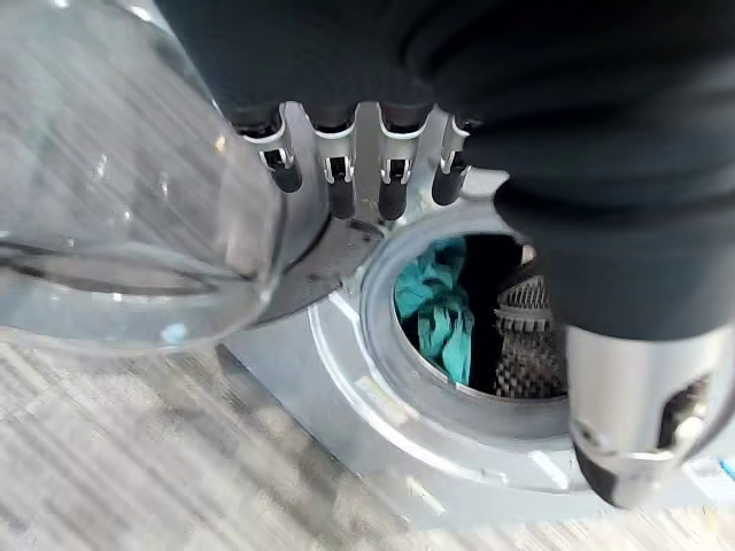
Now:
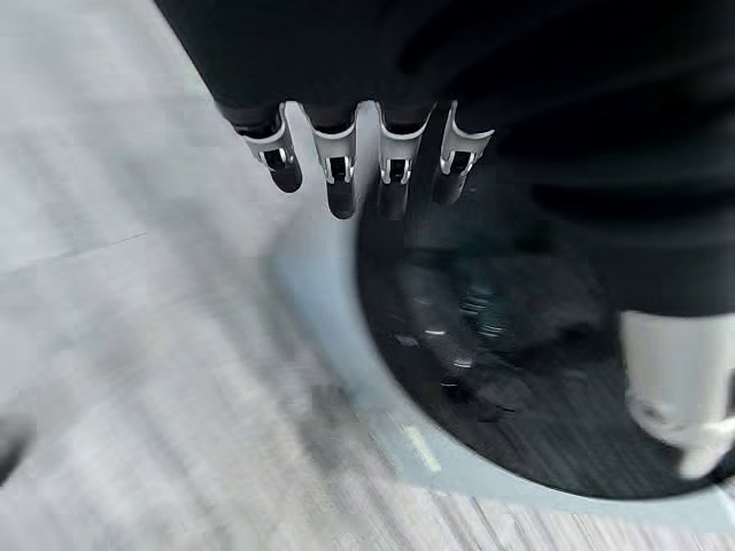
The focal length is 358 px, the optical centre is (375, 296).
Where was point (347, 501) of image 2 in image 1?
out of view
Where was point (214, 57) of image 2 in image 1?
on the gripper
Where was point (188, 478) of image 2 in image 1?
out of view
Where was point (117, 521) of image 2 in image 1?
out of view
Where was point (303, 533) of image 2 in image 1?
out of view
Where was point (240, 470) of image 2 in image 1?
out of view
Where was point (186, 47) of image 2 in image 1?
on the gripper
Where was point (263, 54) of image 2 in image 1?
on the gripper
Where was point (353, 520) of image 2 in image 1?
out of view
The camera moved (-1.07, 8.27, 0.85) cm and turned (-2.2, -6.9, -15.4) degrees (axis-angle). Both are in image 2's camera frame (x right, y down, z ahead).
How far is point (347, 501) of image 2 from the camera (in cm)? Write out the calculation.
Match in image 1: out of view, so can't triangulate
Estimated depth ≈ 68.5 cm
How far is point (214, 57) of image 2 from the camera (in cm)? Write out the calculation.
Match in image 1: it moves with the camera, so can't triangulate
Estimated depth ≈ 7.1 cm
